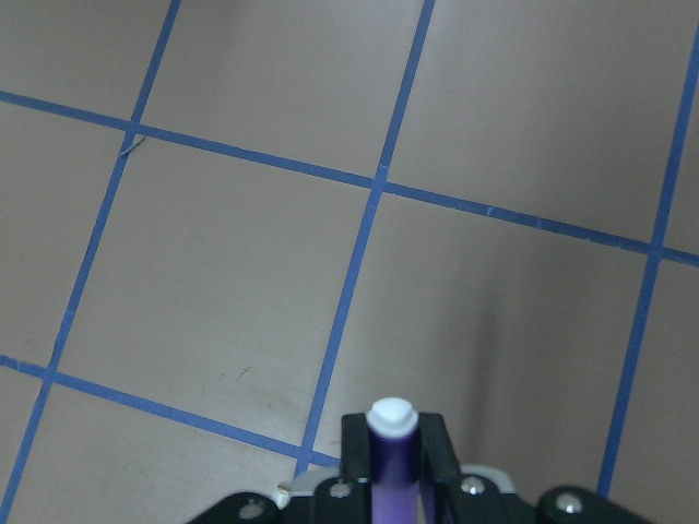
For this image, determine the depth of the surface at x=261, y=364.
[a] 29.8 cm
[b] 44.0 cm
[b] 44.0 cm
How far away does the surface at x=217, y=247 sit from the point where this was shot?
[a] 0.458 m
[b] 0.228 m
[a] 0.458 m
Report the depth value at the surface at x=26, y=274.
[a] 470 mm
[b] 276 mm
[a] 470 mm
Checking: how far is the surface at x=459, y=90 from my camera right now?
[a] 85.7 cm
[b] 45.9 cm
[b] 45.9 cm
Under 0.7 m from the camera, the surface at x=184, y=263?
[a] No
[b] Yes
[b] Yes
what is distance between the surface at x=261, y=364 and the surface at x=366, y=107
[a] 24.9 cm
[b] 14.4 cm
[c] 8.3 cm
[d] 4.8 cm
[a] 24.9 cm
